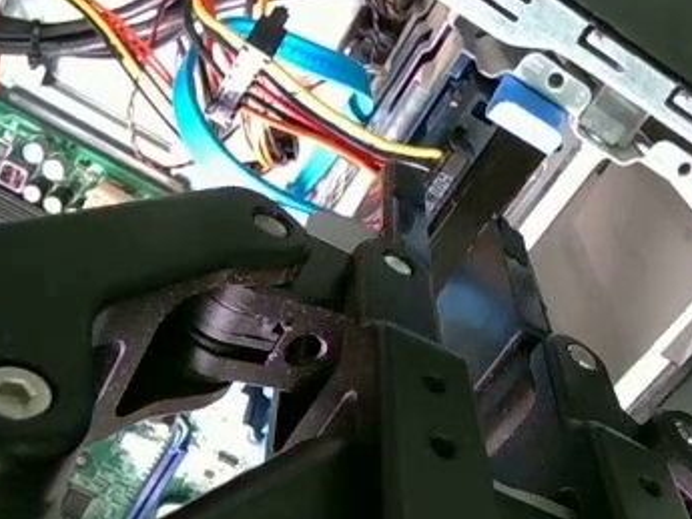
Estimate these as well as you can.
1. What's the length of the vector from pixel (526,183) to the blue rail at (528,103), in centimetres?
Roughly 2 cm
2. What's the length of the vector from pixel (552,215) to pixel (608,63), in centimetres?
Roughly 4 cm
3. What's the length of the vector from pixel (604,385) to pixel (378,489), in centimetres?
Roughly 6 cm
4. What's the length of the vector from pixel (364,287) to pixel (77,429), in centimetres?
Roughly 5 cm
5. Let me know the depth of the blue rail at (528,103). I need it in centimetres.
Roughly 17 cm
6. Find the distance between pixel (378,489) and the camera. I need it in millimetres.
Roughly 76 mm
